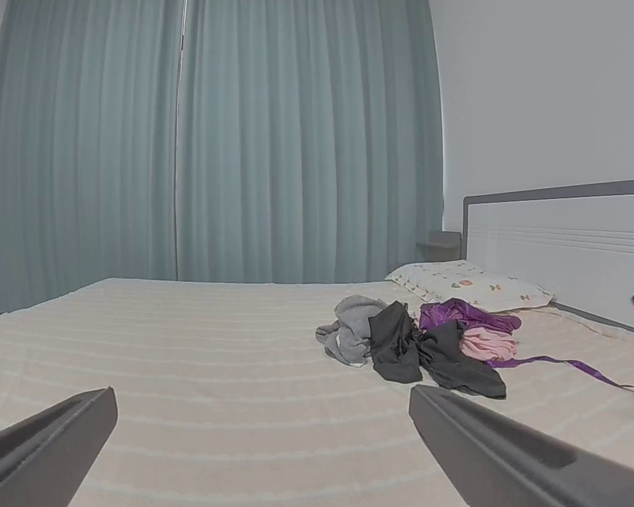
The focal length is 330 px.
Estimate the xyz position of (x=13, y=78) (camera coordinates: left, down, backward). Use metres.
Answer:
(2.196, -1.300, -1.544)

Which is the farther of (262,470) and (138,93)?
(138,93)

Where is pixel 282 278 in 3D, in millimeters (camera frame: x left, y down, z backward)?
(210, 153, -1982)

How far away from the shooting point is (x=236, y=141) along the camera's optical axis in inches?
73.01

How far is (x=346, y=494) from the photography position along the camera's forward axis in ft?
1.16

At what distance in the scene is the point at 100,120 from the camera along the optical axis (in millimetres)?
1703

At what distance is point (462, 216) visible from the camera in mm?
1853

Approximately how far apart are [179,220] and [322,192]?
0.89 metres

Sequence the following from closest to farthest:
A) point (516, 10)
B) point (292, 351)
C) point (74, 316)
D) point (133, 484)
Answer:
1. point (133, 484)
2. point (292, 351)
3. point (74, 316)
4. point (516, 10)

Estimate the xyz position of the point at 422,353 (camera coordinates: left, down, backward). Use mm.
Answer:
(-244, 227, -724)

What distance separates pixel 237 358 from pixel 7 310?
2.32 m

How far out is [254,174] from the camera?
189.1 centimetres

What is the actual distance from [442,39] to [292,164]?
130.4 cm

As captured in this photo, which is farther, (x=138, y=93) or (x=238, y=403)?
(x=138, y=93)

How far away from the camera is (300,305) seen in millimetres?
1259

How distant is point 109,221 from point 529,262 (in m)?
2.27

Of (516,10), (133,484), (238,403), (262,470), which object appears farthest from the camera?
(516,10)

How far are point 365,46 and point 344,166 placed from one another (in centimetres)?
82.8

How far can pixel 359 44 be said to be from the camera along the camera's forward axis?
74.43 inches

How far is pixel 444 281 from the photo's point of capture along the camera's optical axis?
1264 millimetres

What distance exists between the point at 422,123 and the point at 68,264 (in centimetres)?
252.3

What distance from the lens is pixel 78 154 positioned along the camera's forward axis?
1.70m

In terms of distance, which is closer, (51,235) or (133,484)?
(133,484)
